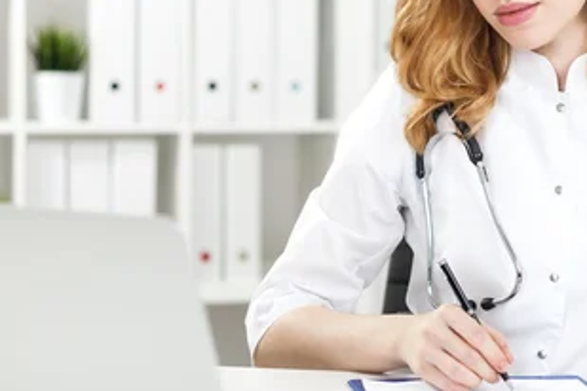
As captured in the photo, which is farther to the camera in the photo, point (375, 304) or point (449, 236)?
point (375, 304)

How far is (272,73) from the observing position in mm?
3068

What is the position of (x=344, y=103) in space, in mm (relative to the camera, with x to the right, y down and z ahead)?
(115, -206, 3067)

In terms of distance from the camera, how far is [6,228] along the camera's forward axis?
993mm

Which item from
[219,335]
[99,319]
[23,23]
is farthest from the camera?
[219,335]

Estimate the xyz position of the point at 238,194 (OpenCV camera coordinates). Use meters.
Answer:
(-0.12, 0.00, 3.11)

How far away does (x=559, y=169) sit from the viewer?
1702mm

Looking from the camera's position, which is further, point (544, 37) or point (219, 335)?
point (219, 335)

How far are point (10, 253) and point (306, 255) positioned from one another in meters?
0.76

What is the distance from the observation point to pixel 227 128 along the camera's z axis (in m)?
3.04

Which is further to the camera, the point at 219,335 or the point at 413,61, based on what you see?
the point at 219,335

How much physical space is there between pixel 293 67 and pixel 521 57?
1.35 meters

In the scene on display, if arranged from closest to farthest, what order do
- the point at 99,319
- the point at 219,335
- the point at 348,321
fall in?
the point at 99,319
the point at 348,321
the point at 219,335

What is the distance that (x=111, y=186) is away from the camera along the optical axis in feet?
9.97

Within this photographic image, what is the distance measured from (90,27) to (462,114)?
1.42 metres

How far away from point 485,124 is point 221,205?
4.66 ft

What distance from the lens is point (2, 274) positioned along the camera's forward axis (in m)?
1.01

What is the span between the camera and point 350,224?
175 centimetres

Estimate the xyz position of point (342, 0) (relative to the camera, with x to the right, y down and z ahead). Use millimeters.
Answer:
(111, -437, 3076)

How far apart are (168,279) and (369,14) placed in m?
2.15

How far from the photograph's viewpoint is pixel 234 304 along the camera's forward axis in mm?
3545

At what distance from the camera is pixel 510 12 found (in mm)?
1643

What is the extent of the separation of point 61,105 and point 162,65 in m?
0.23
